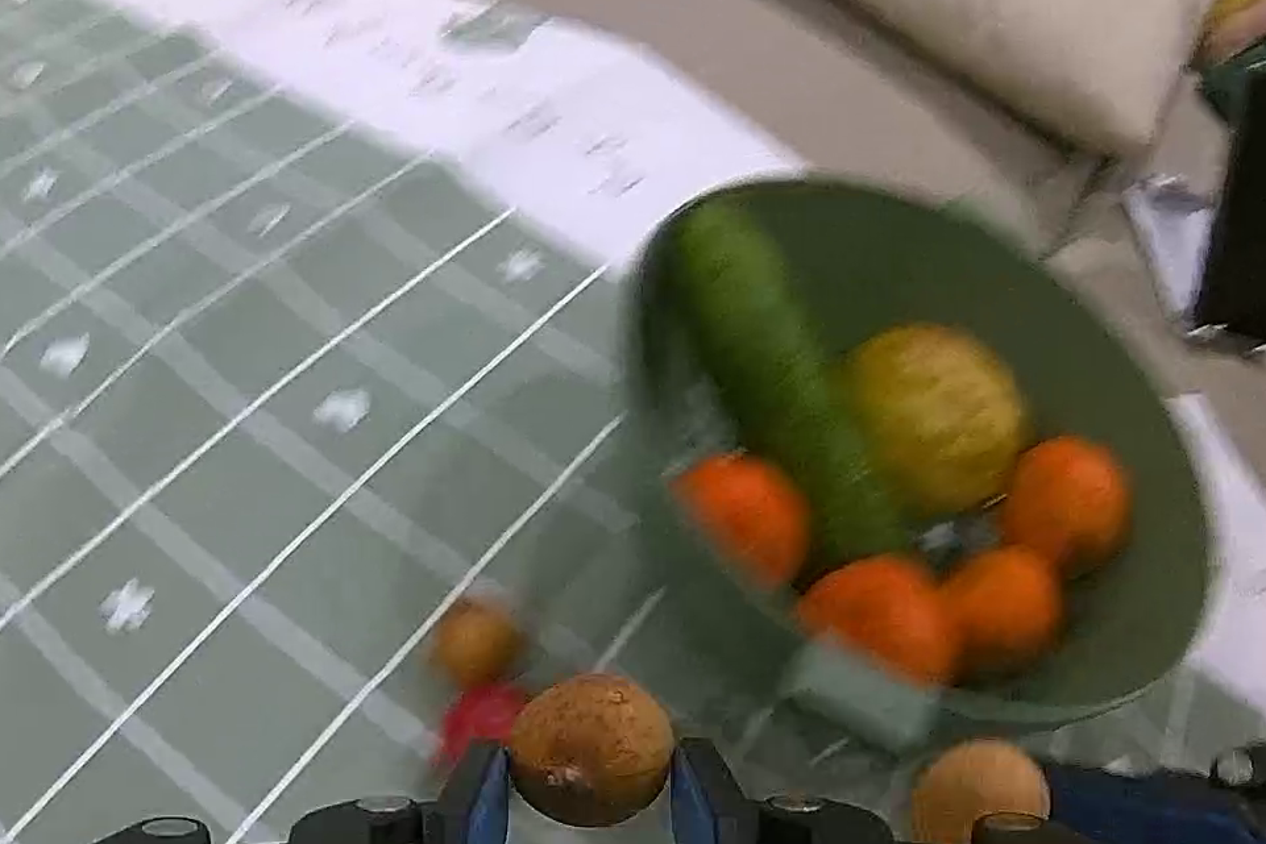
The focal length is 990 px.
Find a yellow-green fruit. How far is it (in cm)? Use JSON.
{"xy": [946, 416], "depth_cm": 29.9}
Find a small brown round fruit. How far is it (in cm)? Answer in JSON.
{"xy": [593, 752], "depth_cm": 14.4}
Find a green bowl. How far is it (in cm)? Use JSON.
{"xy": [1124, 390], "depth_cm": 30.8}
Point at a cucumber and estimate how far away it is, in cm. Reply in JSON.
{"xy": [781, 377], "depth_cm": 27.6}
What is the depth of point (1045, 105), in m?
0.511
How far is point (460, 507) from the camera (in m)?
0.309
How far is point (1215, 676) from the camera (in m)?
0.339
